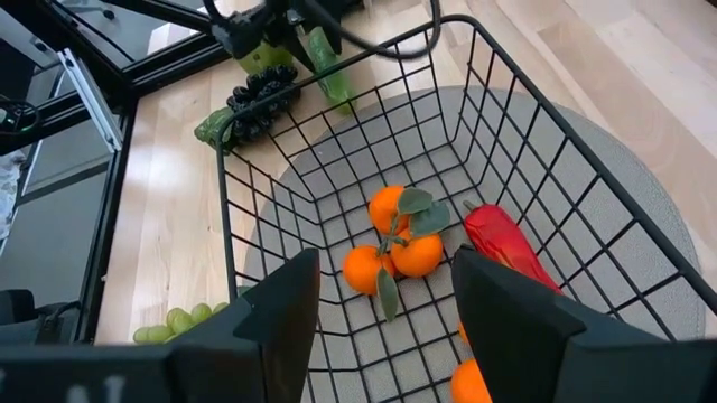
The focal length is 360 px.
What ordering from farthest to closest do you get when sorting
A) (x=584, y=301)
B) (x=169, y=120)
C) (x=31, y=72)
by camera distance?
(x=31, y=72)
(x=169, y=120)
(x=584, y=301)

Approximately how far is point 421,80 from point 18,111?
2.386 ft

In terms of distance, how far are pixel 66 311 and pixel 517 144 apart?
52.1 centimetres

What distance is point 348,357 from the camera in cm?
30.6

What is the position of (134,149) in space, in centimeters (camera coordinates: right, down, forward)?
(-33.8, -7.9, 54.3)

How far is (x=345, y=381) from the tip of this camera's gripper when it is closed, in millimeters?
230

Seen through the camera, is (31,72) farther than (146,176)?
Yes

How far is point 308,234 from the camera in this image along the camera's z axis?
1.230 feet

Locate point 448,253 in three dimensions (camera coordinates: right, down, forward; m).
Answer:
(0.081, 0.047, 0.322)

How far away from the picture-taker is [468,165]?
0.358 meters

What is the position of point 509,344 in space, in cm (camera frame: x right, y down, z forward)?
(3.2, 3.0, 7.6)

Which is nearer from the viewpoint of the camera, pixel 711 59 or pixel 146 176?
pixel 711 59

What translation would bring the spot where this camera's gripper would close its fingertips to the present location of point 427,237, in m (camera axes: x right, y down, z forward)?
(0.046, 0.011, 0.187)

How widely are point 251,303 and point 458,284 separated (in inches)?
2.37

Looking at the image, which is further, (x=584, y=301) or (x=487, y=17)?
(x=487, y=17)

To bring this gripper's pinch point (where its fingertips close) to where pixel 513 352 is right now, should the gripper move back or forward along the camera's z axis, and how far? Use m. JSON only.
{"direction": "back", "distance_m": 0.035}

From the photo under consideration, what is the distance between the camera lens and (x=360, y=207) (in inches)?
14.64

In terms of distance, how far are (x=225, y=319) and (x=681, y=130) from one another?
0.404m

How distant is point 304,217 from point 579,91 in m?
0.309

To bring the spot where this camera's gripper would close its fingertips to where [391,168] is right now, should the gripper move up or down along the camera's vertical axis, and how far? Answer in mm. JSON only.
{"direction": "up", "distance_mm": 53}

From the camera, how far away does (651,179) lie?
29.7 centimetres

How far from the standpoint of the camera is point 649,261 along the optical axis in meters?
0.271

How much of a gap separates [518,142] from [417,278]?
16.7cm

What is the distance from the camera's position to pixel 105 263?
448 millimetres

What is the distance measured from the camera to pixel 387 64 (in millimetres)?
467

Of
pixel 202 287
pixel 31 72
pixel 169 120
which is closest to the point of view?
pixel 202 287

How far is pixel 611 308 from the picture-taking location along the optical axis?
24.5 cm
